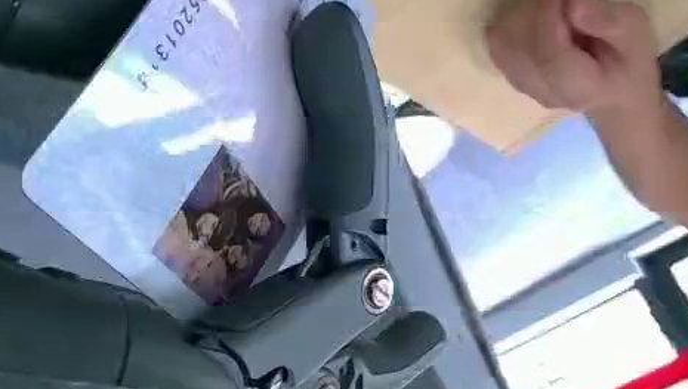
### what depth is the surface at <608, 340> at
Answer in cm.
328.1 centimetres

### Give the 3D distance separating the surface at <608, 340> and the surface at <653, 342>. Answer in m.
0.208 metres

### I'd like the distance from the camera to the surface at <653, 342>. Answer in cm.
315.4 centimetres

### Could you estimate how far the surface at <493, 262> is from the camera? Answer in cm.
288.6 centimetres

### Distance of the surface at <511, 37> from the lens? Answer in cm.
42.0 centimetres

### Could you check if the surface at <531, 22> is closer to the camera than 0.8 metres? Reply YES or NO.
YES

